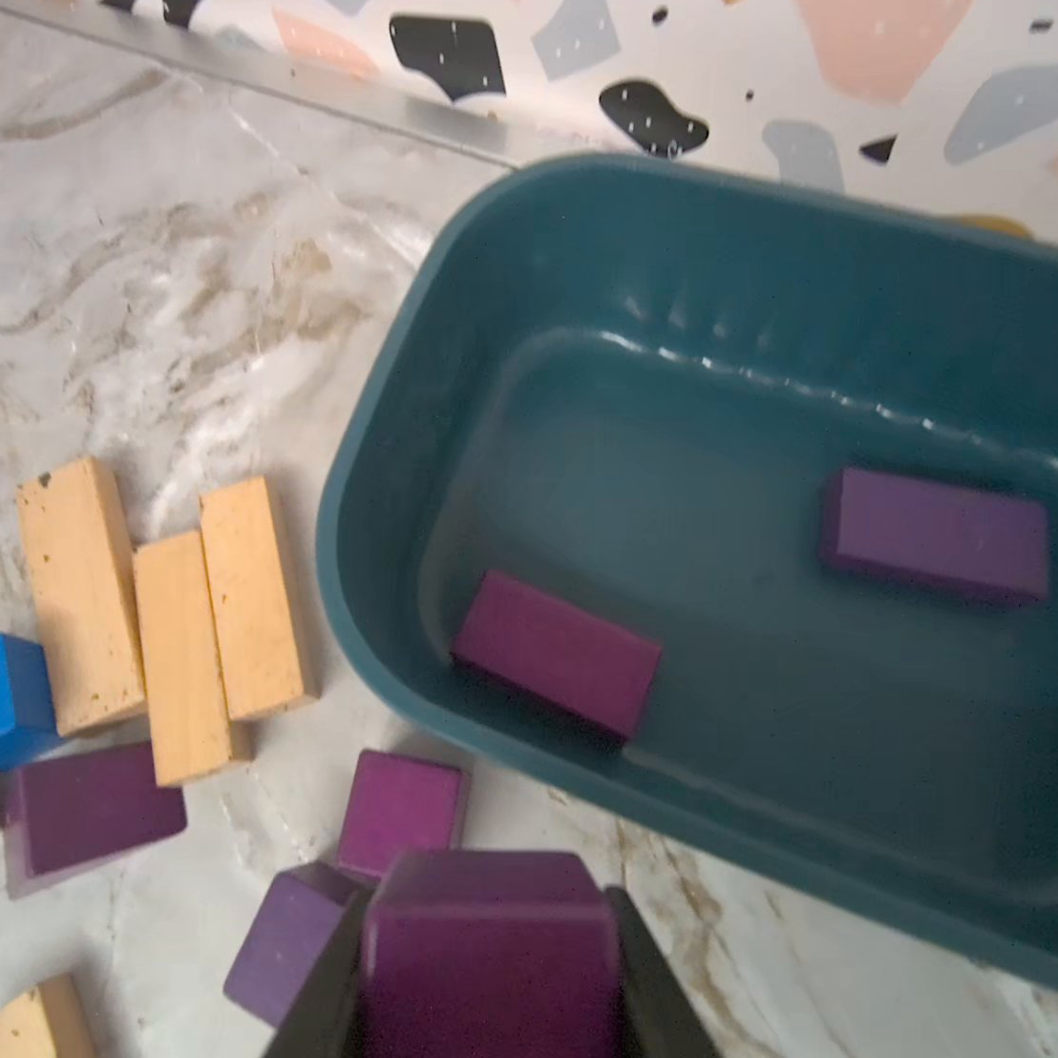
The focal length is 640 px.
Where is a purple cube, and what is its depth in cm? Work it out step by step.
Position in the image: (487, 929)
Edges: (363, 993), (618, 993)
Span in pixels = 618 - 363 = 255 px
Physical span ≈ 3.0 cm
Depth = focal length · physical span / span in pixels = 640 · 3.0 / 255 = 7.5 cm
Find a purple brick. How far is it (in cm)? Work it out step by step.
Position in the image: (914, 531)
Edges: (928, 586), (948, 485)
Span in pixels = √((948 - 928)² + (586 - 485)²) = 103 px
Physical span ≈ 3.1 cm
Depth = focal length · physical span / span in pixels = 640 · 3.1 / 103 = 19.3 cm
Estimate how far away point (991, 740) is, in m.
0.192
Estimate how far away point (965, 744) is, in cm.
19.2
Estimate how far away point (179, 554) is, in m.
0.217
